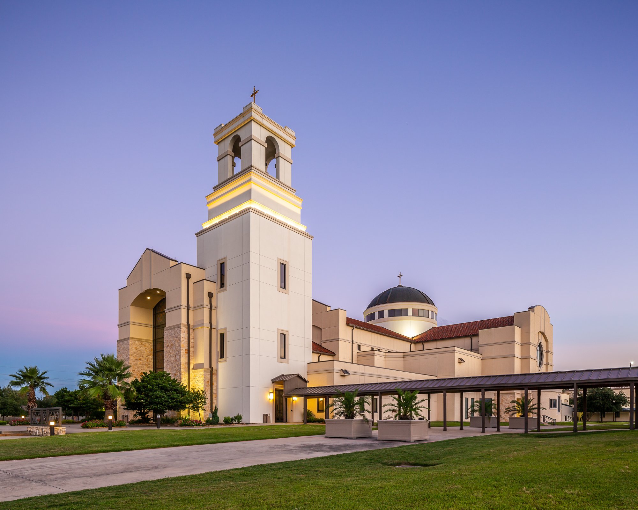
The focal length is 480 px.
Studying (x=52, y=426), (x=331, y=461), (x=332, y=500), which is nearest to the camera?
(x=332, y=500)

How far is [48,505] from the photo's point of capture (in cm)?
847

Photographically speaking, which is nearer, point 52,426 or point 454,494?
point 454,494

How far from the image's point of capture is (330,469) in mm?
12398

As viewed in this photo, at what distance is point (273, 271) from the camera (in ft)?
140

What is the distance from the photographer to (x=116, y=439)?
2202 cm

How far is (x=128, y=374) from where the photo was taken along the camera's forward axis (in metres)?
37.3

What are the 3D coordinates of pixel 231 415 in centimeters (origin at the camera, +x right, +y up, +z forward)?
(-715, -1309, 3959)

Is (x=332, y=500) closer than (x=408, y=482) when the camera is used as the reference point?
Yes

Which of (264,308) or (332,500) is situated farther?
(264,308)

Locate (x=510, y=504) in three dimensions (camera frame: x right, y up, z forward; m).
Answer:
(3.08, -4.03, 7.82)

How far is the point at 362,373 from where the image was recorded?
45.4 meters

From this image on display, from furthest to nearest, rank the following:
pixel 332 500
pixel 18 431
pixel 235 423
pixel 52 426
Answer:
pixel 235 423 > pixel 18 431 > pixel 52 426 > pixel 332 500

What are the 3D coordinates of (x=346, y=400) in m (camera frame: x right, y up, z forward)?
(1.36, -7.20, 23.91)

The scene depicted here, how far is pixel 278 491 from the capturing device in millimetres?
9312

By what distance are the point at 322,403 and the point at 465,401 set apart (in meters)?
17.2

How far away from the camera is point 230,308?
136ft

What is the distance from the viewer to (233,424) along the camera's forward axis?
37656 mm

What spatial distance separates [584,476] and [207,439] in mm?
17000

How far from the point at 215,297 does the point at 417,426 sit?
25903 mm

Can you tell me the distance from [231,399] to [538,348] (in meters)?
38.8

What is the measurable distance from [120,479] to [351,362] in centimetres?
3468

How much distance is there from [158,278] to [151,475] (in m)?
35.2
